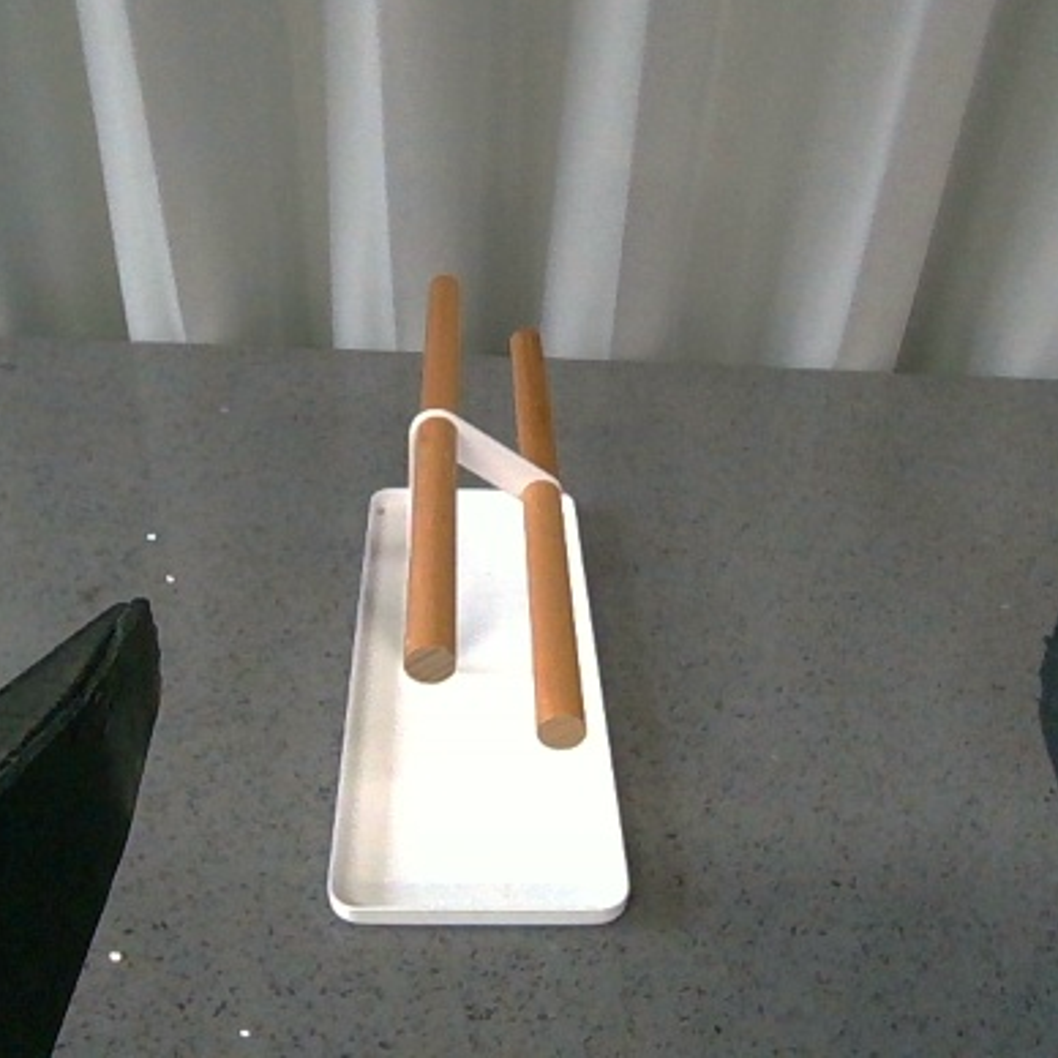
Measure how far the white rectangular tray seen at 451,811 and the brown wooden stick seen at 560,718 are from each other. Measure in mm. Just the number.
126

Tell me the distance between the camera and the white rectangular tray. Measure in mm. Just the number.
414

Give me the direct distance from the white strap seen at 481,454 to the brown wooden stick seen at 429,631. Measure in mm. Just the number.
110

